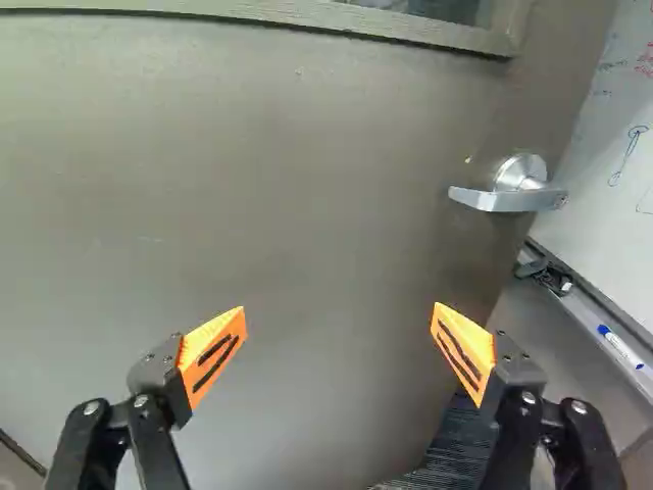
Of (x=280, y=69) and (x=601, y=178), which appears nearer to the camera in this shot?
(x=280, y=69)

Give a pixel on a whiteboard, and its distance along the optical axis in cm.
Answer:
(604, 173), 62.0 cm

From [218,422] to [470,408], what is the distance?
1071 millimetres

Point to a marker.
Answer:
(619, 347)

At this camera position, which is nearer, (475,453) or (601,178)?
(601,178)

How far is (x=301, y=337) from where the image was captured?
15.92 inches

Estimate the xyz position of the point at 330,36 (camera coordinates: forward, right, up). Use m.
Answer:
(0.226, -0.005, 0.205)

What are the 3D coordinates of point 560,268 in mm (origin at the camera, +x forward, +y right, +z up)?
(725, 680, -40)

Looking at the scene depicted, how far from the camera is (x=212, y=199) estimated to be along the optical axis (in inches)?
10.74

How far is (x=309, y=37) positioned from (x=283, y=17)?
0.026 m

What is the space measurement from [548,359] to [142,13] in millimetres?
1174

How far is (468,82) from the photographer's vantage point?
271 mm

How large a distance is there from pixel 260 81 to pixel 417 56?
0.162 meters

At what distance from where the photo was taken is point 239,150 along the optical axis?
0.255 metres

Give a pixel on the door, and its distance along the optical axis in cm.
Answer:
(306, 204), 29.9 cm

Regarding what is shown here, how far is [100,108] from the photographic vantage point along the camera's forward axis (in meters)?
0.213

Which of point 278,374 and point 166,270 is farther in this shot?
point 278,374

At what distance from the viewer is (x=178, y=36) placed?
0.203 m

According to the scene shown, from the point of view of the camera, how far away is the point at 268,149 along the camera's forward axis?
0.855 ft

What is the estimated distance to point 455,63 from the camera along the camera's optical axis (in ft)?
0.852
